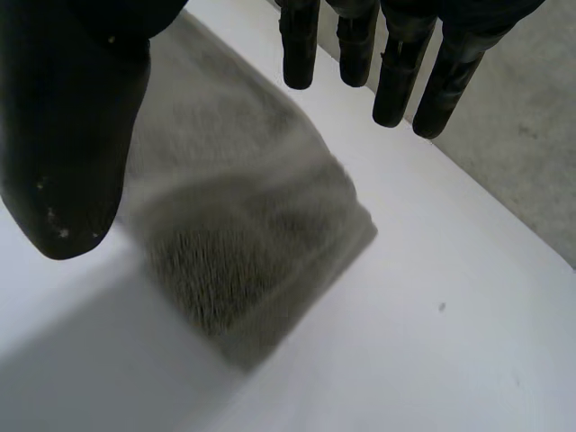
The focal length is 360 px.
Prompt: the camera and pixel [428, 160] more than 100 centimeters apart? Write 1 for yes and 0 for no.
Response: 0

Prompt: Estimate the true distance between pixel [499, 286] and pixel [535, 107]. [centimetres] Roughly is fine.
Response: 30 centimeters

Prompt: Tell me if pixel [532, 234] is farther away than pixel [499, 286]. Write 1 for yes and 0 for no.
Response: 1

